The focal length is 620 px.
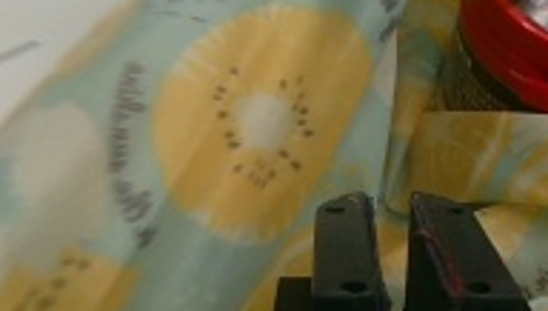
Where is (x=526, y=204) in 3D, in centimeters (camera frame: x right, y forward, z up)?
(5.4, 12.7, -1.0)

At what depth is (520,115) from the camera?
0.419 ft

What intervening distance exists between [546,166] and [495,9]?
0.04 m

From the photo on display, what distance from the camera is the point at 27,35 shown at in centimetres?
23.1

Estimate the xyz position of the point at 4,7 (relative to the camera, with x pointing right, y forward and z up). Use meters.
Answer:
(-0.098, 0.241, 0.054)

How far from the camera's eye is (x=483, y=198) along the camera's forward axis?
131 mm

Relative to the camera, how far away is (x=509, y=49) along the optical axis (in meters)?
0.13

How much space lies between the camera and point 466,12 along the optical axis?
0.14 meters

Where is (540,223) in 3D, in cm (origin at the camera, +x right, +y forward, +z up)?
(5.5, 12.2, -1.4)

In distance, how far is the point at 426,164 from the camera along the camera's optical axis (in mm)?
154

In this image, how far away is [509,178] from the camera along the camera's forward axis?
0.13 m

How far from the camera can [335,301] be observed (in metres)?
0.07

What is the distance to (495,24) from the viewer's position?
132mm
